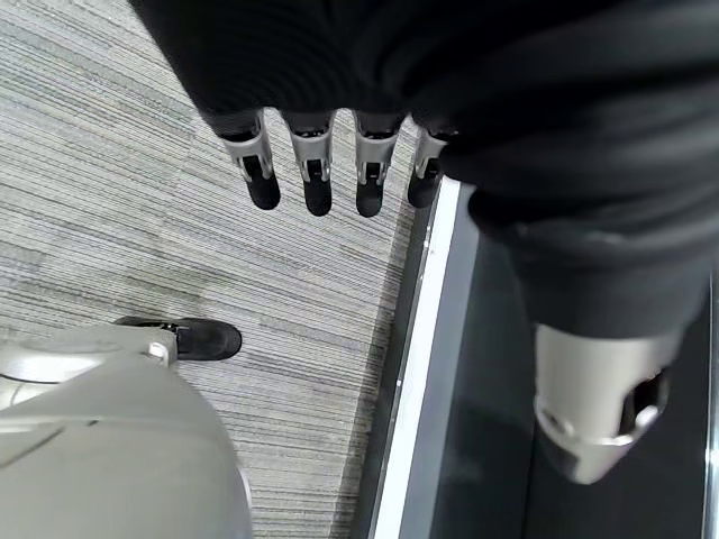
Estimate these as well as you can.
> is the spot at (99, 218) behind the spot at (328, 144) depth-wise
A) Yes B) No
A
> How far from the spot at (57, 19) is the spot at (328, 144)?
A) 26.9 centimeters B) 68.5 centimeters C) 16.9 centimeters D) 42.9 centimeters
B
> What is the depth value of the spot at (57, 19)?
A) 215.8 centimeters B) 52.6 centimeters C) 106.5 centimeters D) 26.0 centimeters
B
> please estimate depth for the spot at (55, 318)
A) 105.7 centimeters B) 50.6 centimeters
B
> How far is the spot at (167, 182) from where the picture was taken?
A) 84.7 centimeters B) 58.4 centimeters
B
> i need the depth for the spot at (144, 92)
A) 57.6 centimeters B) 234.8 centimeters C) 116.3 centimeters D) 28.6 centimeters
A
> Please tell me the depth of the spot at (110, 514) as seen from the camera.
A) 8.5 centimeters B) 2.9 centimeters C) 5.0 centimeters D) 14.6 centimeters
A
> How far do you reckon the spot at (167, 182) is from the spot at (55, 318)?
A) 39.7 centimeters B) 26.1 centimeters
B
